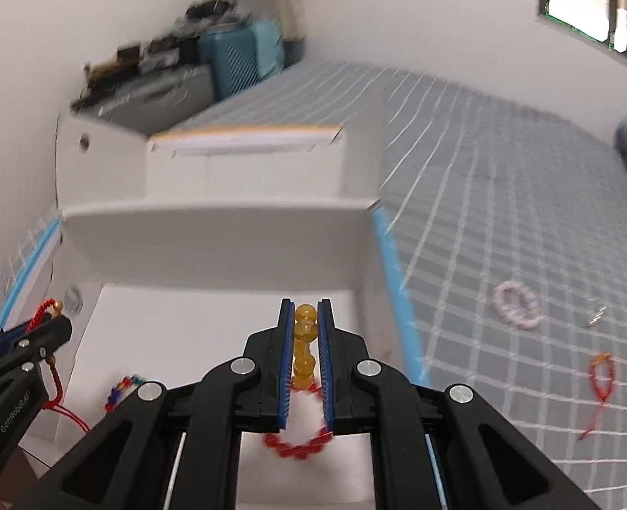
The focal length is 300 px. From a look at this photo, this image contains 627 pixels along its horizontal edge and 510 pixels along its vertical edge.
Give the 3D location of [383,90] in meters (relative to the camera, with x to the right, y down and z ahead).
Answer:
(0.237, -0.546, 0.873)

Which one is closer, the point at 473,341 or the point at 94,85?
the point at 473,341

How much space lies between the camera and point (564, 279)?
1.114 feet

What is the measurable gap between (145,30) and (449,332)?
47.71 inches

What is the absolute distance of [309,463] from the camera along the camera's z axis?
0.668 ft

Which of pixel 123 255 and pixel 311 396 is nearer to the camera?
pixel 311 396

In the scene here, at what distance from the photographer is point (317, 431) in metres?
0.223

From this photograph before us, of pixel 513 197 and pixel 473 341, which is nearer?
pixel 473 341

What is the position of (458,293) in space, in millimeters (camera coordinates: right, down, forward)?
(175, 49, 330)

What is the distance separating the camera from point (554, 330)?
277 mm

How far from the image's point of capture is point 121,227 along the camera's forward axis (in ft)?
0.835

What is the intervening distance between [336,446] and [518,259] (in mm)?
362

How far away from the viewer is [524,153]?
660 millimetres

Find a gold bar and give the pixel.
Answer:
(597,316)

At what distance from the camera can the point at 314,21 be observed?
0.992 m

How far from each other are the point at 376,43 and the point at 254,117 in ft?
2.175

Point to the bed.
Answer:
(519, 211)

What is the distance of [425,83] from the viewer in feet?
2.972

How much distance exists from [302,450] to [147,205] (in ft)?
0.830
